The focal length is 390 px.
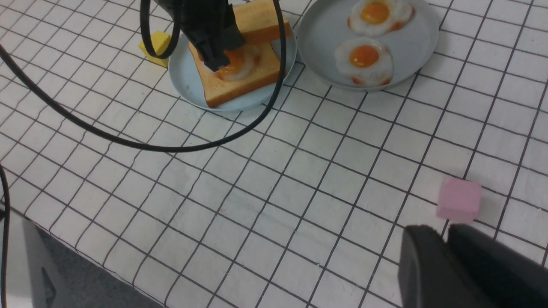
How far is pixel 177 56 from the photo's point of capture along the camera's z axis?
0.57m

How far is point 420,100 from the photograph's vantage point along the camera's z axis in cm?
49.3

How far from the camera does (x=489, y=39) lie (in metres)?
0.52

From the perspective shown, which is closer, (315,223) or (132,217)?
(315,223)

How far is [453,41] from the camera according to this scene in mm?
523

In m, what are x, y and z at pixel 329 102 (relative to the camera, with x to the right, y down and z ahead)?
(0.063, -0.077, 0.513)

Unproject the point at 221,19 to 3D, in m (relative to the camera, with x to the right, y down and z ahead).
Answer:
(-0.061, -0.141, 0.387)

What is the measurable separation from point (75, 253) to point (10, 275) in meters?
0.08

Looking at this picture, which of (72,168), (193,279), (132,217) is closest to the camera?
(193,279)

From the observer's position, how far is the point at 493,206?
1.383ft

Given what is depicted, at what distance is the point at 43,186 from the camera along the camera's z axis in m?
0.53

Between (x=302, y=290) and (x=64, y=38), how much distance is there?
0.57 m

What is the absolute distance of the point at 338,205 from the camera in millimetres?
451

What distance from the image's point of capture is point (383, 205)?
1.452ft

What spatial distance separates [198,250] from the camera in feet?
1.50

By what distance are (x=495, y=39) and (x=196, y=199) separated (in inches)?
17.36

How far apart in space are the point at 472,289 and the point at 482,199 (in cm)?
38.9

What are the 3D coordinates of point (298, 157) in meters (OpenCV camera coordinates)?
(0.020, -0.004, 0.486)

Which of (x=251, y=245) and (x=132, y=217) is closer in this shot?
(x=251, y=245)

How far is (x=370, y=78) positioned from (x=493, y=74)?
0.15 metres

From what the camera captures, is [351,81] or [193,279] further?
[351,81]

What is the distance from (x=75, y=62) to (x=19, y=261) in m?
0.32

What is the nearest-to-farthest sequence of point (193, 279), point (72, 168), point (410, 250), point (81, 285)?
1. point (410, 250)
2. point (193, 279)
3. point (72, 168)
4. point (81, 285)
